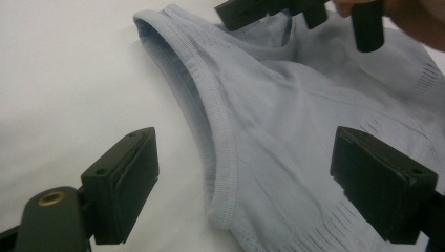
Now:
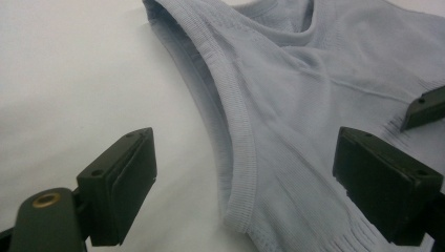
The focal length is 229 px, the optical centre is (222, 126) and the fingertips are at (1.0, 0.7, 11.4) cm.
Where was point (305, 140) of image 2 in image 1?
[281, 144]
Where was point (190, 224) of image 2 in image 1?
[178, 224]
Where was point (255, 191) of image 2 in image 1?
[236, 191]
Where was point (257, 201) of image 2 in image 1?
[238, 199]
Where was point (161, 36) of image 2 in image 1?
[152, 52]
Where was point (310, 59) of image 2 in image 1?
[285, 72]
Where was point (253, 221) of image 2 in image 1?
[234, 218]
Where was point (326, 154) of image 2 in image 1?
[300, 157]
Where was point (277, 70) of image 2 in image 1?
[256, 82]
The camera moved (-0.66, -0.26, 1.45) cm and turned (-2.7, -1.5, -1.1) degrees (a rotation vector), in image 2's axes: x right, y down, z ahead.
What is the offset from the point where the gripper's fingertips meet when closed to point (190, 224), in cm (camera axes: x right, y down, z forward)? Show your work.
In image 1: (178, 224)
Lens distortion: small
Corrected for the turn = (178, 224) rotated by (2.7, 1.5, 1.1) degrees = (183, 210)
Disparity in y = 210 − 224 = -14 px
Pixels from centre = 210 − 126 = 84 px
Depth = (focal length × move down − pixels from centre × move ahead) / disparity = (229 × (-0.26) − 84 × 1.45) / (-14) = (-59.54 − 121.8) / (-14) = -181.34 / (-14) = 13.0 cm
Right of the camera = (x − centre x) × depth / focal length = (190 − 222) × 13.0 / 229 = -1.8 cm
Down from the camera = (y − centre y) × depth / focal length = (224 − 126) × 13.0 / 229 = 5.6 cm
Offset = (right, down, depth) − fingertips = (-1.8, 5.6, 13.0) − (1.0, 0.7, 11.4) = (-2.8, 4.9, 1.6) cm
If I closed now, would that point be between the fingertips? no
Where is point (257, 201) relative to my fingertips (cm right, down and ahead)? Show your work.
In image 1: (238, 199)
Lens distortion: small
Corrected for the turn = (238, 199) rotated by (2.7, 1.5, 1.1) degrees = (242, 188)
Disparity in x = 242 − 257 = -15 px
Pixels from centre = 242 − 222 = 20 px
Depth = (focal length × move right − pixels from centre × move ahead) / disparity = (229 × (-0.66) − 20 × 1.45) / (-15) = (-151.14 − 29) / (-15) = -180.14 / (-15) = 12.0 cm
Right of the camera = (x − centre x) × depth / focal length = (257 − 222) × 12.0 / 229 = 1.8 cm
Down from the camera = (y − centre y) × depth / focal length = (201 − 126) × 12.0 / 229 = 3.9 cm
Offset = (right, down, depth) − fingertips = (1.8, 3.9, 12.0) − (1.0, 0.7, 11.4) = (0.8, 3.2, 0.6) cm
If I closed now, would that point be between the fingertips? no
